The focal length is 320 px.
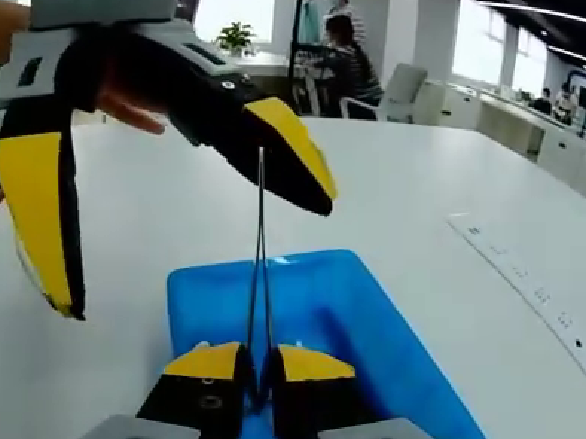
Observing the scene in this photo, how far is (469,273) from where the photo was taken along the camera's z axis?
0.284 metres

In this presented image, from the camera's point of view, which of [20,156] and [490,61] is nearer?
[20,156]

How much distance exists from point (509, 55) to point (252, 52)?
4735mm

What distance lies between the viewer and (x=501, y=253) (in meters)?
0.315

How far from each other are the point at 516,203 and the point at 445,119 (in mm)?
3083

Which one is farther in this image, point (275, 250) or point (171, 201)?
point (171, 201)

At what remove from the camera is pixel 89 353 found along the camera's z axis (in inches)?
6.34

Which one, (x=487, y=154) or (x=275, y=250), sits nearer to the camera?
(x=275, y=250)

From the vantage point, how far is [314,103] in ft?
7.212

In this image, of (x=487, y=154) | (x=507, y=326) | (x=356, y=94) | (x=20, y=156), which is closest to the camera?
(x=20, y=156)

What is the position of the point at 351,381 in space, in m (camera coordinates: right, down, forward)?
(0.018, 0.047, 0.082)

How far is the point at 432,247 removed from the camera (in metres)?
0.315

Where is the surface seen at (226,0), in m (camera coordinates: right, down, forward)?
(-0.819, -2.911, 3.381)

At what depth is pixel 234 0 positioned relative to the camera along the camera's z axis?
3.405m

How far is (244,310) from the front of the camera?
0.655 feet

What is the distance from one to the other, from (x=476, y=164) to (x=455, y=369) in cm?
54.0

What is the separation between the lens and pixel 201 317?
0.186 metres

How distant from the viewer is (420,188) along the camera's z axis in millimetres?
442

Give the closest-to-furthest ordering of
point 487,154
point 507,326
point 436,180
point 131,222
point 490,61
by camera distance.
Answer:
point 507,326
point 131,222
point 436,180
point 487,154
point 490,61

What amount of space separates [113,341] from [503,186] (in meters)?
0.637

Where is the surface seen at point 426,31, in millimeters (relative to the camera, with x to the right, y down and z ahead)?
(1823, -2418, 3341)

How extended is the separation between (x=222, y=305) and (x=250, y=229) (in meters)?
0.126

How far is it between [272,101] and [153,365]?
16.7 cm
